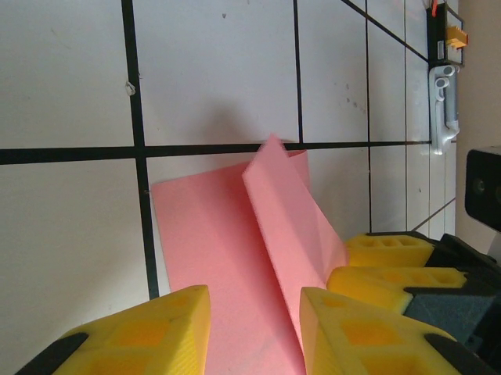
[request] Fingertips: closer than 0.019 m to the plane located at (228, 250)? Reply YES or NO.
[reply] NO
